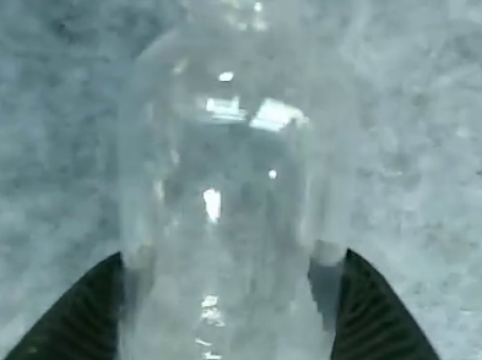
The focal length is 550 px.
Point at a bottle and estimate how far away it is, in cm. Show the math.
Position in the image: (232, 121)
Endpoints: (120, 187), (339, 187)
Size in the image = 339 - 120 = 219 px
True size ~ 4.7 cm
Depth = focal length * true size / size in the image = 550 * 4.7 / 219 = 11.8 cm
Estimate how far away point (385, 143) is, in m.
0.118
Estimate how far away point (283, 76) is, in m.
0.106
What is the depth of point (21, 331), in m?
0.134
